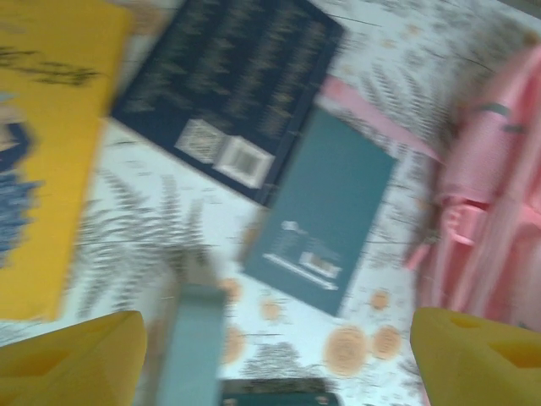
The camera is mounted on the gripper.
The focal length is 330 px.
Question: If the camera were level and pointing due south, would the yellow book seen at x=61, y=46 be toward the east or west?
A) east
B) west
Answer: A

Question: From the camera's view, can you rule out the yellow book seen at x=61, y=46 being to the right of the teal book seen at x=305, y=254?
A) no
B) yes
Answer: B

